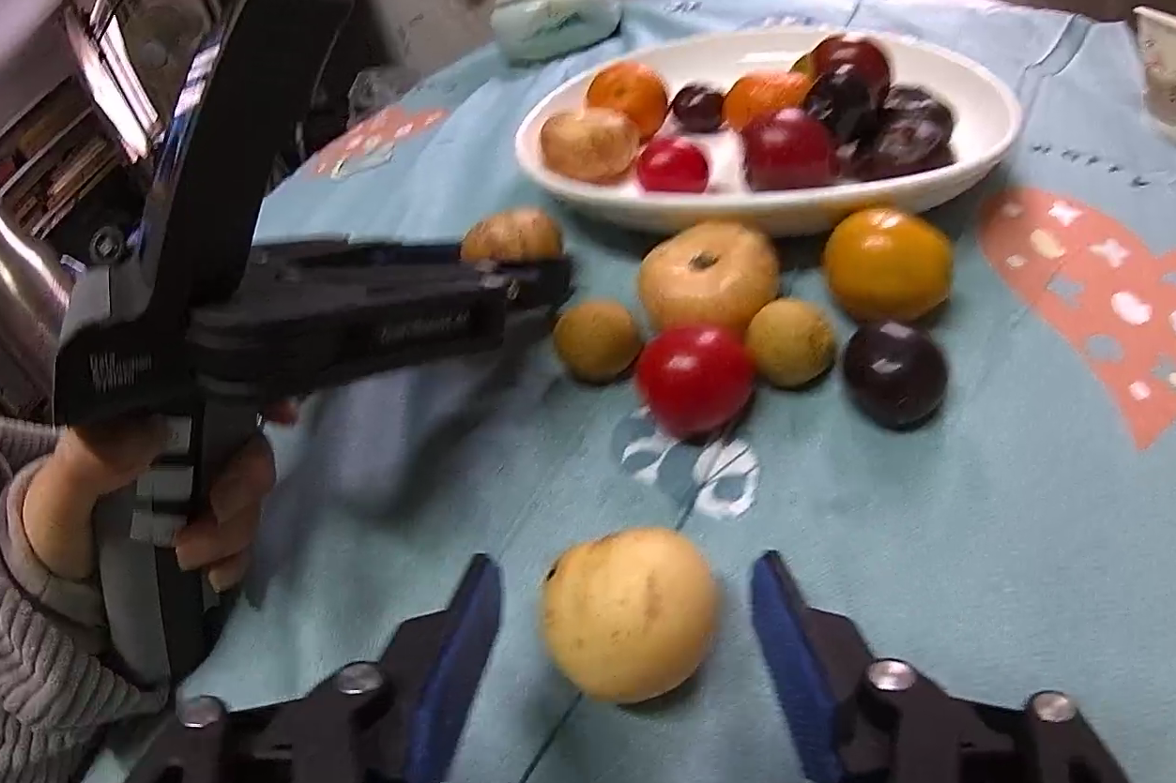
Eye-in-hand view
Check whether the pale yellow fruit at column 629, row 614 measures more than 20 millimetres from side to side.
Yes.
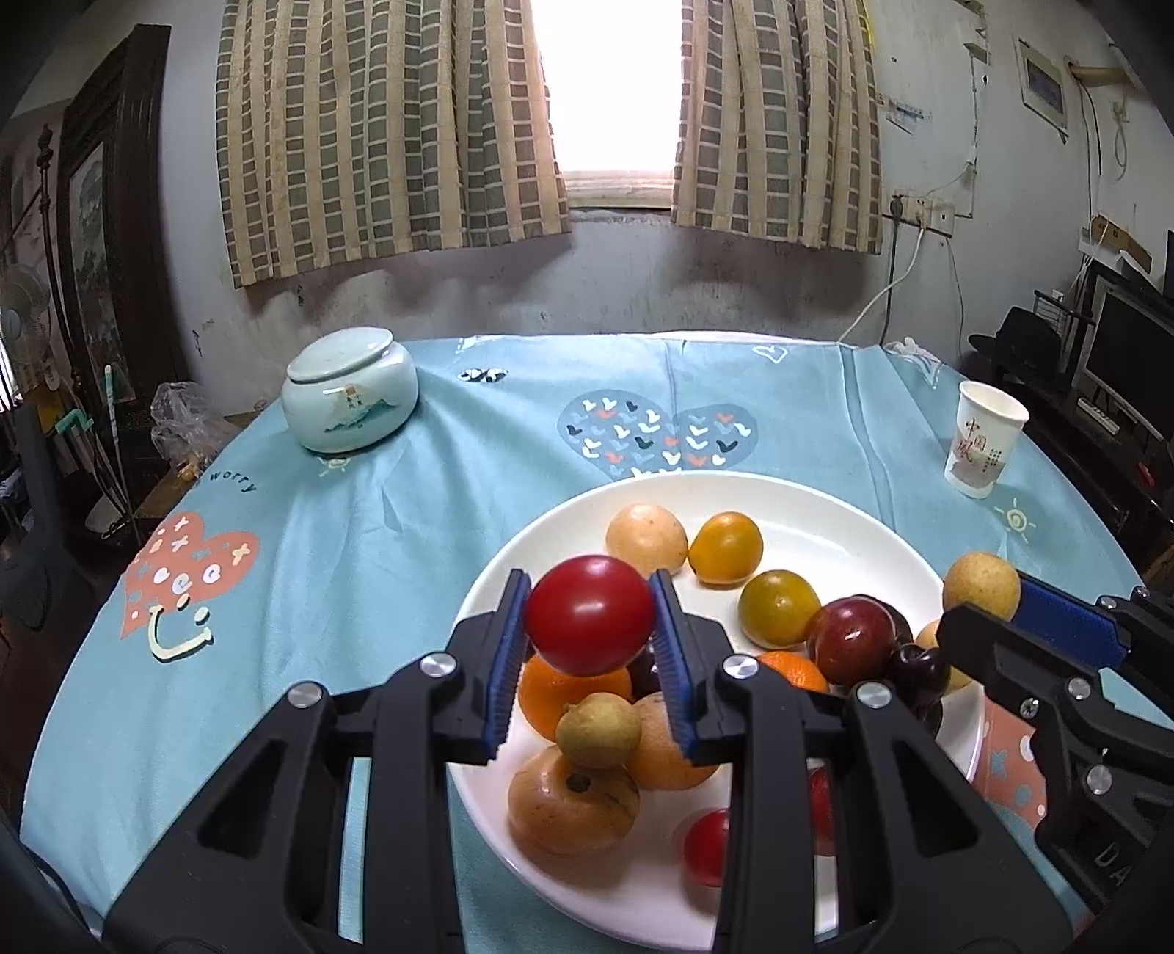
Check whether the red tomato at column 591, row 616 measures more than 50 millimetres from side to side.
No.
